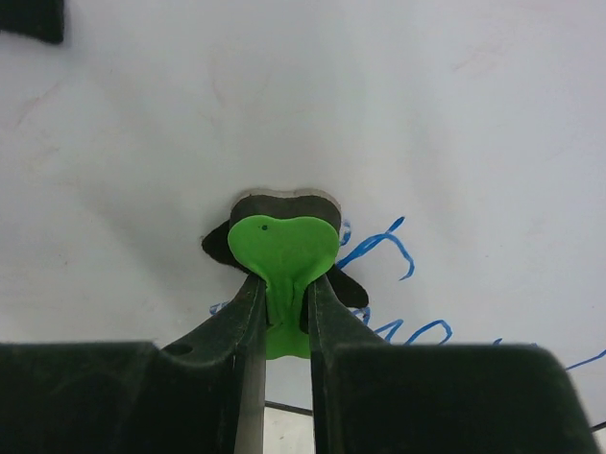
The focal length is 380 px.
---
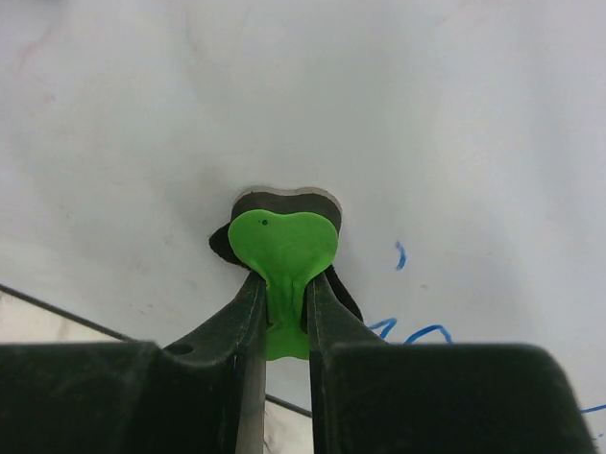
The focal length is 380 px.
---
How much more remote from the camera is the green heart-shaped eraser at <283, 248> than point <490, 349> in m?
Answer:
0.088 m.
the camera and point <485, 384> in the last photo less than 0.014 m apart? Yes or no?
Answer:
no
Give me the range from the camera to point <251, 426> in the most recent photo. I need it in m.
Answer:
I'd estimate 0.085 m.
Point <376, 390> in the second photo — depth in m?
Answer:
It's roughly 0.032 m from the lens.
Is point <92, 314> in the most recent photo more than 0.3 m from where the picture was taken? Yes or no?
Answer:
no
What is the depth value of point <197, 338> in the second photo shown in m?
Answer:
It's roughly 0.084 m from the lens.
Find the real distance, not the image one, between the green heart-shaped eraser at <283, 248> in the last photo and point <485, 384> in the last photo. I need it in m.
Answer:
~0.093 m
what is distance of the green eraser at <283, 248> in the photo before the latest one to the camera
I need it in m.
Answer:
It's about 0.119 m away.
